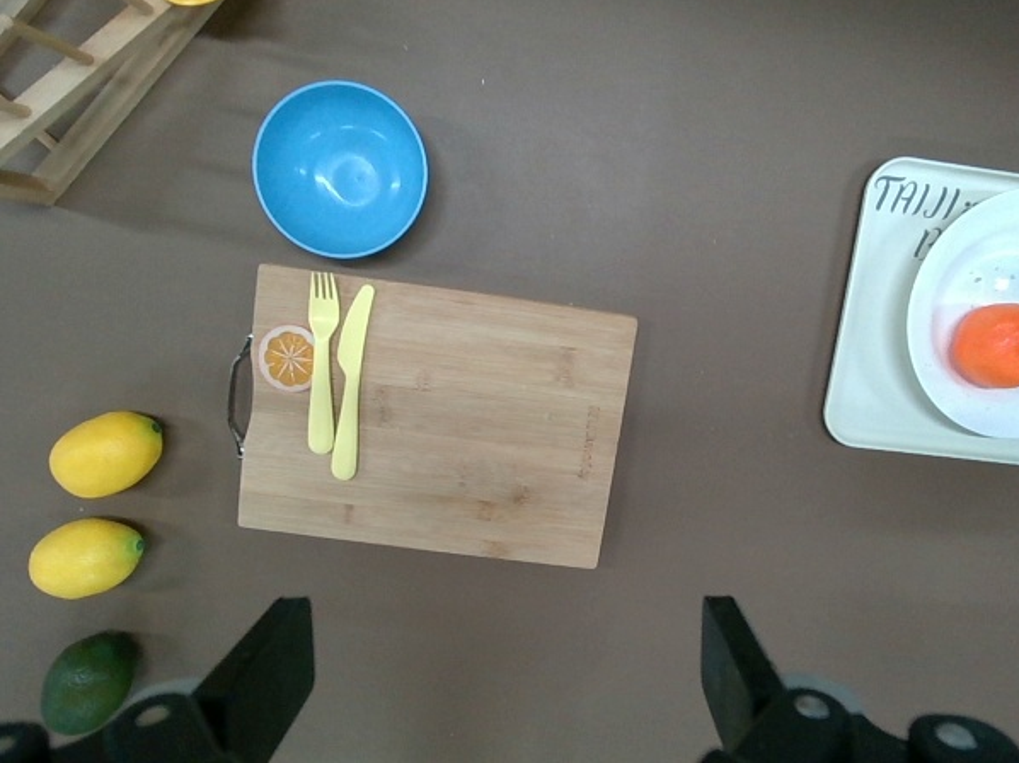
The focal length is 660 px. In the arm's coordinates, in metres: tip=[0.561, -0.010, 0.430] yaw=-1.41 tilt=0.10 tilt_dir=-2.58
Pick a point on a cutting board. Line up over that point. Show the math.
Cutting board: pixel (495, 395)
Where the gripper would land: (520, 345)
Error right in the picture ≈ -0.024 m
Error up in the picture ≈ -0.045 m
Picture right, in the arm's axes = (cos(yaw), sin(yaw)) = (cos(-1.41), sin(-1.41)) = (0.160, -0.987)
Picture up, in the arm's axes = (-sin(yaw), cos(yaw)) = (0.987, 0.160)
Move = error right × picture right + error up × picture up = -0.024 × (0.160, -0.987) + (-0.045) × (0.987, 0.160) = (-0.048, 0.016) m
Target = tip + move = (0.561, -0.010) + (-0.048, 0.016) = (0.513, 0.006) m
Length of the move = √((-0.048)² + 0.016²) = 0.051 m
Lined up to begin with (within 0.02 m)? 0.051 ≥ 0.02, so no
